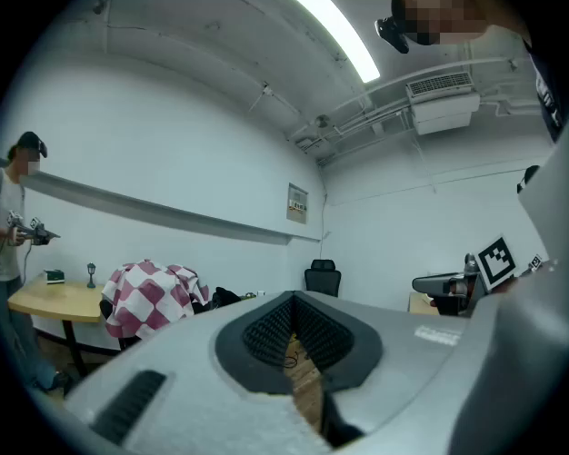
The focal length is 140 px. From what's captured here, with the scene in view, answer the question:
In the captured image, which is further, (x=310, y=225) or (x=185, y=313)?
(x=310, y=225)

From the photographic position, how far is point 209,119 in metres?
1.154

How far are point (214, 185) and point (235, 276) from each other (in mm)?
969

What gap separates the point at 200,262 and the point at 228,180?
86.2 cm

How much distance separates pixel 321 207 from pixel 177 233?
2.159 m

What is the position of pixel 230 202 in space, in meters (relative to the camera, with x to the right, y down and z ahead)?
(-0.536, -0.243, 1.298)

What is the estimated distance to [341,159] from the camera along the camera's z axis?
230.1 centimetres

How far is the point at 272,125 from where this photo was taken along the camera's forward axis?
1.782 metres

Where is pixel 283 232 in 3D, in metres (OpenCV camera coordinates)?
(-0.018, 0.071, 1.762)

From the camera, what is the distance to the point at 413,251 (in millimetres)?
1332

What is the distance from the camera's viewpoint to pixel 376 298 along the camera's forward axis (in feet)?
5.076

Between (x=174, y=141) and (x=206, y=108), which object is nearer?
(x=174, y=141)

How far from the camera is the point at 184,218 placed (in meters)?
1.118

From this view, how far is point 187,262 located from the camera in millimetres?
1104

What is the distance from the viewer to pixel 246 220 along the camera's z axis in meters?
1.405

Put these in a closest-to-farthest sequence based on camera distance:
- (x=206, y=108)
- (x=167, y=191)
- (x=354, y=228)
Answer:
(x=167, y=191) < (x=206, y=108) < (x=354, y=228)

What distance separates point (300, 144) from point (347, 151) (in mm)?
828

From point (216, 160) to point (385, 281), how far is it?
248.6cm

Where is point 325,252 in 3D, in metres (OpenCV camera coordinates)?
(0.709, 0.424, 2.275)

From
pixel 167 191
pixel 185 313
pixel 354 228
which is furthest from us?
pixel 354 228

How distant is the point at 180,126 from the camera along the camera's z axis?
0.956 meters

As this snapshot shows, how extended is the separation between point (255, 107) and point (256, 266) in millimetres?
2123

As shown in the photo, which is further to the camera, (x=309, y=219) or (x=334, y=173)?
(x=334, y=173)
